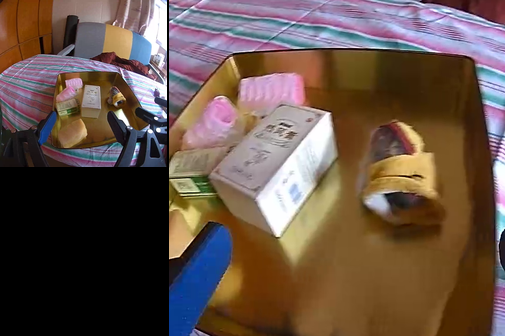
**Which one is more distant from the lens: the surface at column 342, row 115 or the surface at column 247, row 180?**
the surface at column 342, row 115

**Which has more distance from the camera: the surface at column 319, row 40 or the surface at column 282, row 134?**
the surface at column 319, row 40

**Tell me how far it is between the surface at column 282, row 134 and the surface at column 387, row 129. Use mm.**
81 mm

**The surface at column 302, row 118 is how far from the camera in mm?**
258 mm

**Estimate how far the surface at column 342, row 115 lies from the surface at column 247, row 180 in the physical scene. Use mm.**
142 mm

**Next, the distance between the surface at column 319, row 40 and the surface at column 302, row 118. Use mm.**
226 mm

